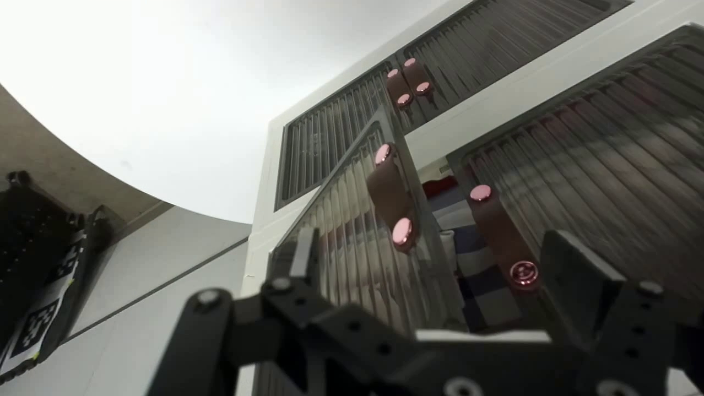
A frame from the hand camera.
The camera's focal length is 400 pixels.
For this image, determine the depth of the shut door at x=600, y=159. Use cm.
=> 27.9 cm
For this image, determine the depth of pixel x=222, y=110. Use cm.
=> 66.1 cm
For this image, determine the depth of pixel x=687, y=66. Use cm.
=> 28.2 cm
For this image, determine the depth of pixel x=192, y=59. Use cm.
=> 60.4 cm
